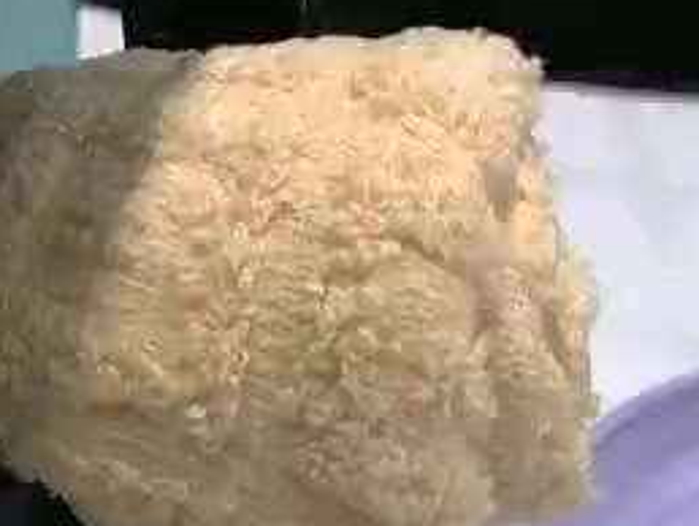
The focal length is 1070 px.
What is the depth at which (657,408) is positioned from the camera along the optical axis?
249 mm

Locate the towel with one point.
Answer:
(218, 305)

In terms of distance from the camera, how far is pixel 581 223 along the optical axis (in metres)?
0.37

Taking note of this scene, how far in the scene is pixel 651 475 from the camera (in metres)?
0.24

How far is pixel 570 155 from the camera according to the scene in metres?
0.41
